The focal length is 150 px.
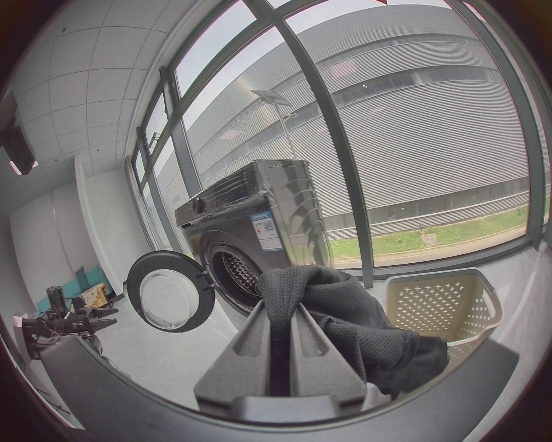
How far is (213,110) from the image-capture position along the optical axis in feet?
3.789

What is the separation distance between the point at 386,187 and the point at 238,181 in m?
0.768

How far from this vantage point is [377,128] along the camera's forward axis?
599 mm

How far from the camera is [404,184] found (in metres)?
0.631

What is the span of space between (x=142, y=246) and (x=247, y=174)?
3.958 meters

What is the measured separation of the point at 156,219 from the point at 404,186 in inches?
151.77

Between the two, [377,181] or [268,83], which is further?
[268,83]

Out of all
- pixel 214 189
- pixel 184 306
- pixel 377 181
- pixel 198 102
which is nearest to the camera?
pixel 214 189

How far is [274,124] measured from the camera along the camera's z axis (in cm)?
92.6

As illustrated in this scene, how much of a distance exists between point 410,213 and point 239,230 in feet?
2.960

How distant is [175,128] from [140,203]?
2.624 m

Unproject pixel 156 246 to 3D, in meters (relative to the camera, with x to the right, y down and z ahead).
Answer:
(-2.851, 0.628, 2.928)

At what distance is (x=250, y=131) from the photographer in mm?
1036

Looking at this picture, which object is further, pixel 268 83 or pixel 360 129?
pixel 268 83

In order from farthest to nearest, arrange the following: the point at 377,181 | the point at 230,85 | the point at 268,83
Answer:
1. the point at 230,85
2. the point at 268,83
3. the point at 377,181

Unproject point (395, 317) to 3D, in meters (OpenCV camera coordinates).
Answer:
(0.480, 0.392, 0.432)

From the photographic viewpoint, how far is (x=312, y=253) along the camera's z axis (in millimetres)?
503

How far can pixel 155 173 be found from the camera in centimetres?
217.8

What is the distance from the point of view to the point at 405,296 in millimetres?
400

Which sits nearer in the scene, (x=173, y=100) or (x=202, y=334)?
(x=202, y=334)

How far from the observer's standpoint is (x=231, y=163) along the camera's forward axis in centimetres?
123.3

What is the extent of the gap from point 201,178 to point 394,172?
67.91 inches

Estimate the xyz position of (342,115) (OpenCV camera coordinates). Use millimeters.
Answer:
(353, -560, 653)
